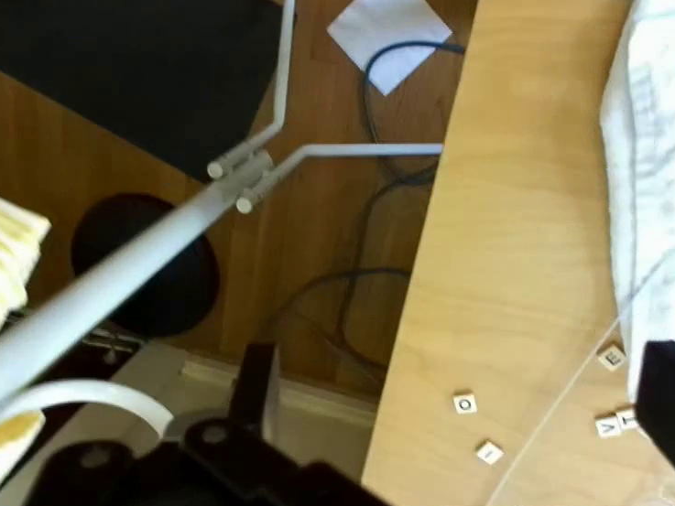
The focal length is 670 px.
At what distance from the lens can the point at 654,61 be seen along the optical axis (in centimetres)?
45.7

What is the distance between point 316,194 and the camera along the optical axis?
1.368m

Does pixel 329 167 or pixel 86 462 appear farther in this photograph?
pixel 329 167

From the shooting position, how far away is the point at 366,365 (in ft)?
4.943

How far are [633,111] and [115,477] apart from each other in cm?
45.5

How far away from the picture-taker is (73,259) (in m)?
1.525

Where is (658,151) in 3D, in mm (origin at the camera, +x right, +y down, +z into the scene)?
(223, -71, 473)

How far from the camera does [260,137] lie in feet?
3.109

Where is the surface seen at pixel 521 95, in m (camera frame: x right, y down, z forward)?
(0.137, -0.117, 0.507)

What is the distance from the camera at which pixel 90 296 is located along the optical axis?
0.549 meters

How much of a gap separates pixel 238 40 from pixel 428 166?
0.432 m

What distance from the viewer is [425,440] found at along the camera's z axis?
0.646 metres

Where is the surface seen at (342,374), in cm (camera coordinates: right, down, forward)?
(1.0, 28.0, 152.9)

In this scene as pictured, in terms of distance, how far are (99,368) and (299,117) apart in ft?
2.480

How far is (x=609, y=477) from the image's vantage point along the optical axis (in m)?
0.619

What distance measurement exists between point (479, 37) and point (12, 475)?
1191 millimetres

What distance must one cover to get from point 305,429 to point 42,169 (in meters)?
0.815

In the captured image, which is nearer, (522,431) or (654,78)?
(654,78)

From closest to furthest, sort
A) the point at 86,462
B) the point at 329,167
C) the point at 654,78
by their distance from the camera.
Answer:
the point at 86,462 → the point at 654,78 → the point at 329,167

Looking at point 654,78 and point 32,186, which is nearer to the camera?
point 654,78

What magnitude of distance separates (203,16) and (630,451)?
1062 millimetres

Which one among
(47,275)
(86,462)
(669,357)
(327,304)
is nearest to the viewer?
(86,462)

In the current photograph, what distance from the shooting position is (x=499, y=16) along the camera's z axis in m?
0.492
